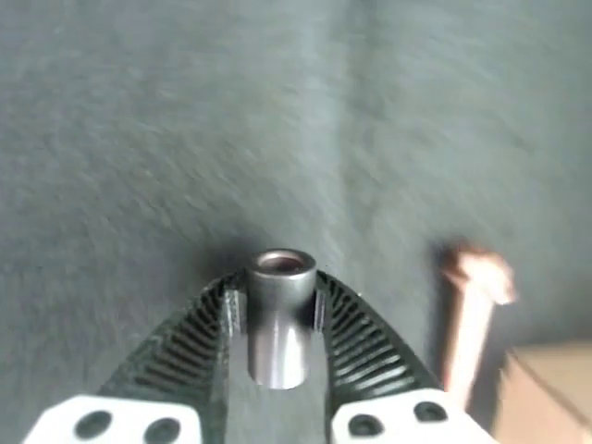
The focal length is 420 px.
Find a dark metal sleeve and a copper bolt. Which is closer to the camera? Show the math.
Dark metal sleeve: at (279, 319), depth ≈ 12.1 cm
Copper bolt: at (472, 314), depth ≈ 17.7 cm
Depths: 12.1 < 17.7
Closer: dark metal sleeve
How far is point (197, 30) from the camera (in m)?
0.124
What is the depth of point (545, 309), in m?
0.188
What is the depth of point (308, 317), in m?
0.125
